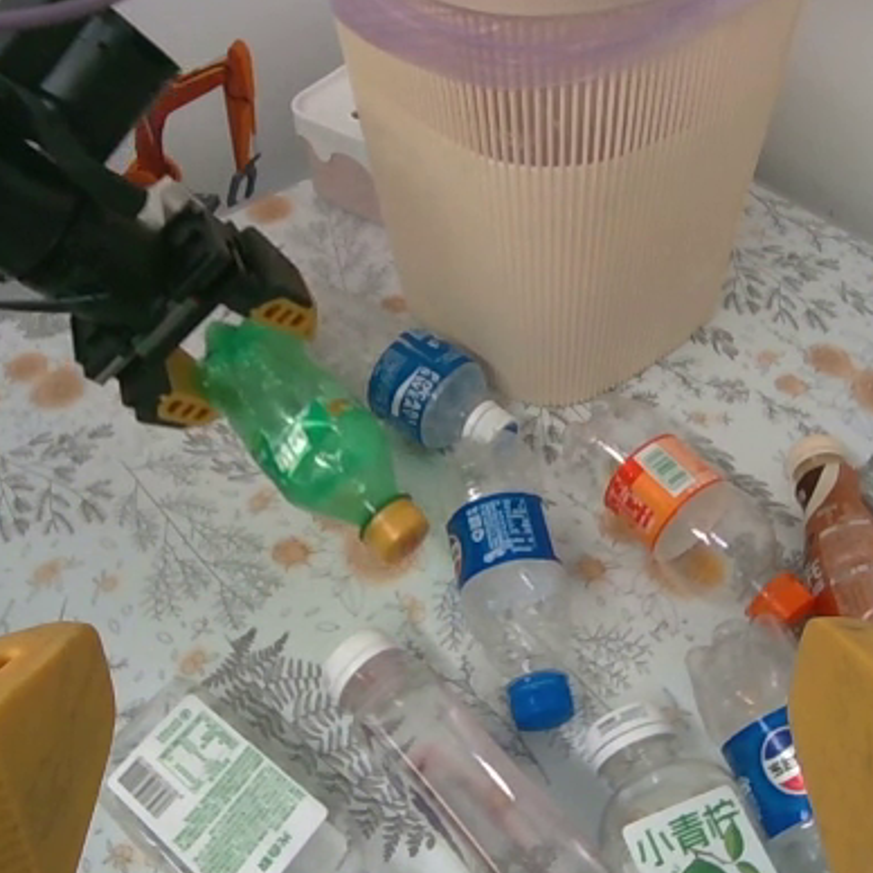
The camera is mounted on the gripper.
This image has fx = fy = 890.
Q: Imagine showing someone this image flipped left-to-right; which object would they see farther left, the blue label @ (761, 754) or the bottle @ (311, 435)?
A: the blue label
Q: Pushing the blue label @ (761, 754) rightward: does that bring it nearer the image centre?
A: no
Q: Suppose the bottle @ (311, 435) leans over sideways onto the orange label @ (664, 473). Which side of the bottle @ (311, 435) should be propped, right or left, camera's view?
A: right
